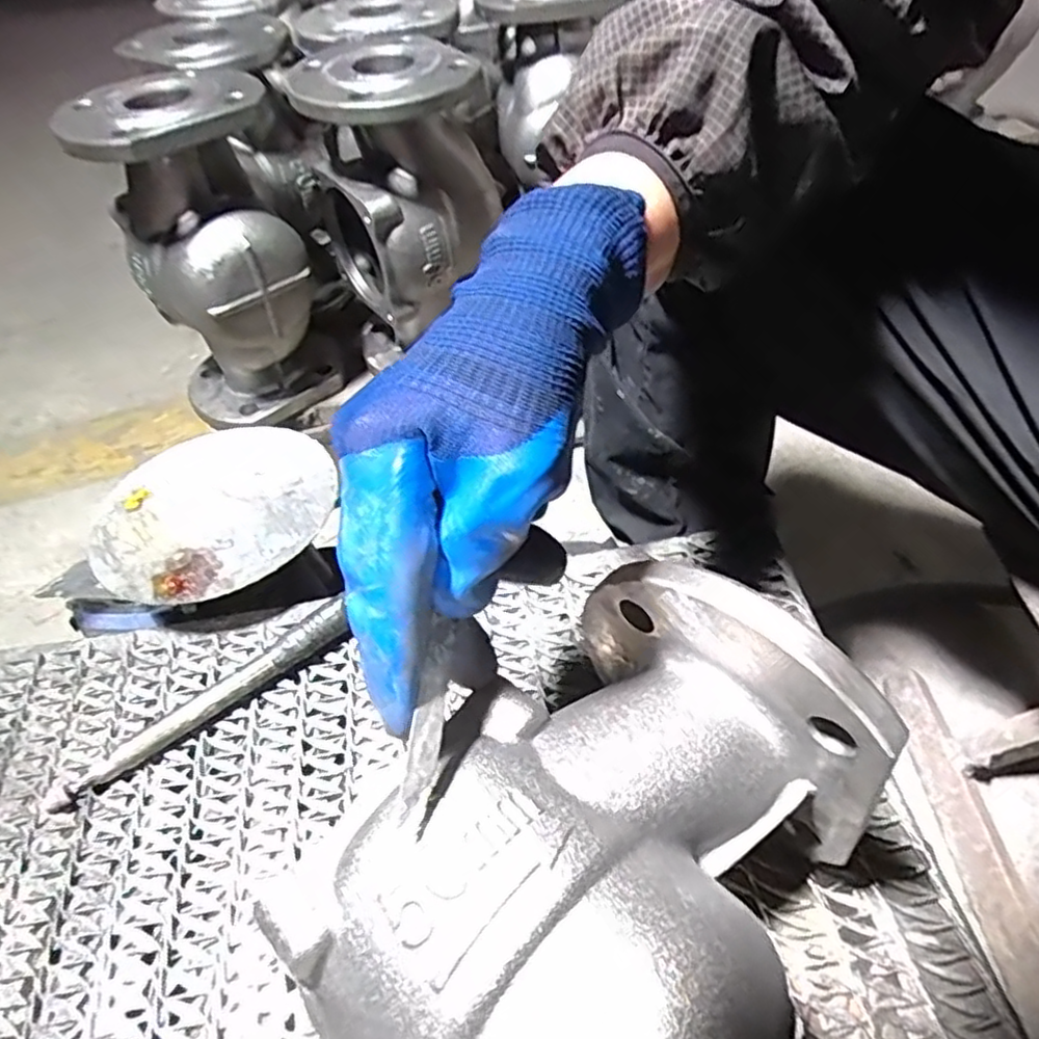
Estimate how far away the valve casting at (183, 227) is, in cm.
65.2
